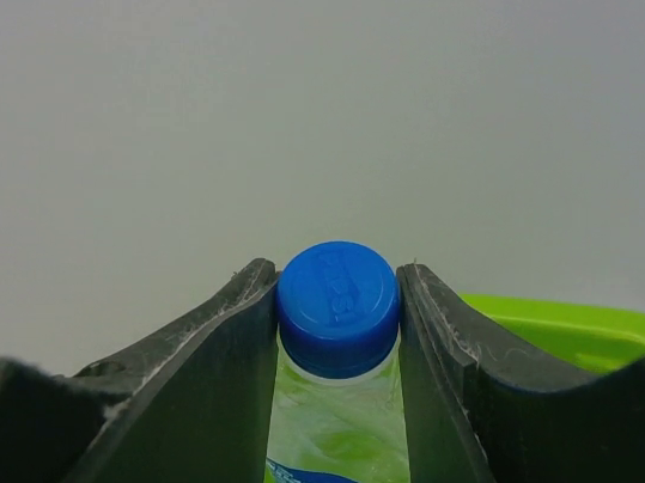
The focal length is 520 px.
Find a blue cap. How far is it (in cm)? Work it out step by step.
Location: (339, 298)
Edge pixels: (338, 242), (338, 378)
Apparent span = 378 − 242 = 136 px
True span ≈ 3.2 cm
Depth = focal length × true span ÷ apparent span = 520 × 3.2 ÷ 136 = 12.2 cm
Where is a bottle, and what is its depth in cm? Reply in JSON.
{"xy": [335, 440], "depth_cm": 16.1}
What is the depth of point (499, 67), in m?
0.420
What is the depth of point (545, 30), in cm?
41.5
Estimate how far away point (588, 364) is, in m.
0.269
